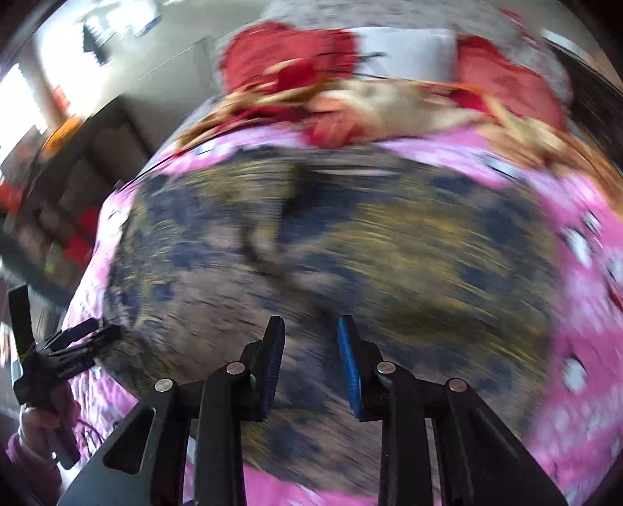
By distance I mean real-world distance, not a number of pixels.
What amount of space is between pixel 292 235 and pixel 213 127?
232 millimetres

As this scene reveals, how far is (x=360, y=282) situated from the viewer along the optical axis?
0.154 m

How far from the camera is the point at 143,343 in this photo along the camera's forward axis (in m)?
0.198

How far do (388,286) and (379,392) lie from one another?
0.088 meters

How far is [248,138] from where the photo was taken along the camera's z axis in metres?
0.266

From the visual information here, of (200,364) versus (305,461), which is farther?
(200,364)

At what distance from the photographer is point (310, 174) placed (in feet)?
0.656

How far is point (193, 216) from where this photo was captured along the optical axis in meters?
0.209

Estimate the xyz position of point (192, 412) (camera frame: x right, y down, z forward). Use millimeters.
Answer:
(-40, 50, 60)

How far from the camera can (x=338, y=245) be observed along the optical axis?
0.162 m

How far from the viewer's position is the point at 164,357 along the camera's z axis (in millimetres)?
185

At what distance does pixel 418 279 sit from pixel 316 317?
0.072 m

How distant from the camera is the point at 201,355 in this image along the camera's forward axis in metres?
0.173

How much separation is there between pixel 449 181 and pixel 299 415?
0.201 meters

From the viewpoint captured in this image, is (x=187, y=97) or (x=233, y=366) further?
(x=187, y=97)

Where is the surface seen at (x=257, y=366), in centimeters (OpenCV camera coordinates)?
(-2.0, 3.8, 8.0)

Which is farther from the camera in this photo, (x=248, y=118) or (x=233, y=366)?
(x=248, y=118)
